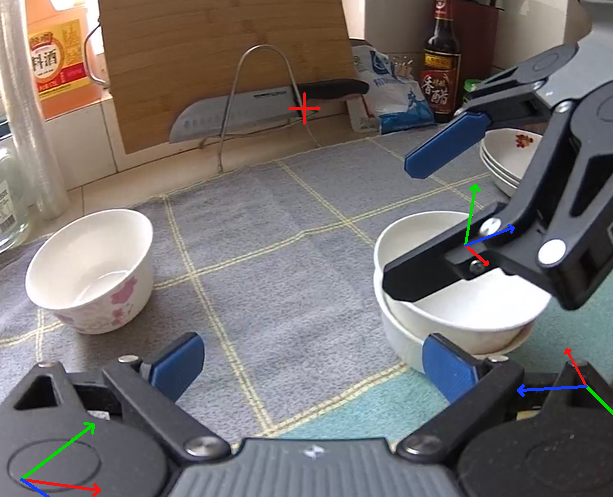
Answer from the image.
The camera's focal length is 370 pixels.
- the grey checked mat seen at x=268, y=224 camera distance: 14.5 in.
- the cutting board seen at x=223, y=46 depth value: 16.5 in.
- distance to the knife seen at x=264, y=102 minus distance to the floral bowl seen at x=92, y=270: 6.7 in.
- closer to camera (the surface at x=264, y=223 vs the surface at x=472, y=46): The surface at x=264, y=223.
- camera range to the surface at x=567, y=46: 5.5 in.
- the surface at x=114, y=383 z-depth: 3.3 in.
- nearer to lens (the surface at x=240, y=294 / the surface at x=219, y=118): The surface at x=240, y=294.
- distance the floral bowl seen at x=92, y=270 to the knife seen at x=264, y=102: 11.8 in.
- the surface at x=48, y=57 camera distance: 13.6 in.
